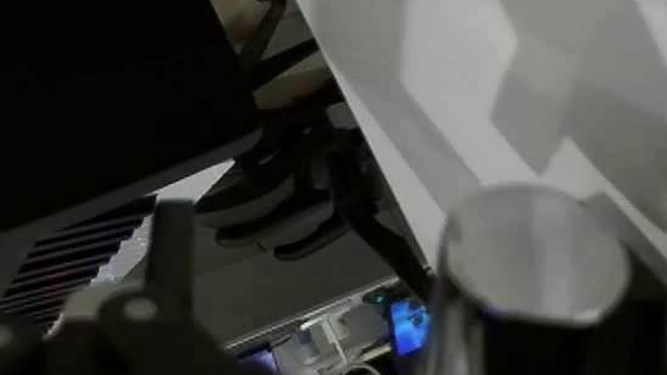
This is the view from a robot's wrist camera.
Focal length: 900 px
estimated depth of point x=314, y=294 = 9 feet.
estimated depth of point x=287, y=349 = 9 feet.
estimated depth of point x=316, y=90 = 10 feet.
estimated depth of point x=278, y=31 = 8 feet.
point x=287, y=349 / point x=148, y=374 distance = 9 feet.
